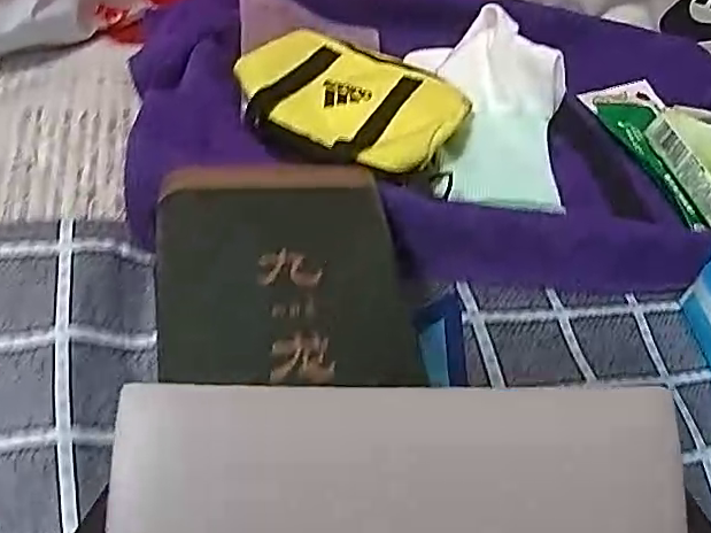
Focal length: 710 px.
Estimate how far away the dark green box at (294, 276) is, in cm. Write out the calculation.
Physical span: about 7.8 cm
Edge pixels: (156, 276), (402, 276)
Span in pixels = 402 - 156 = 246 px
Depth = focal length * physical span / span in pixels = 710 * 7.8 / 246 = 22.5 cm
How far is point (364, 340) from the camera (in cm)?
20.9
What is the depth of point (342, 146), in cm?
30.2
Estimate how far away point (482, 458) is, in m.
0.096
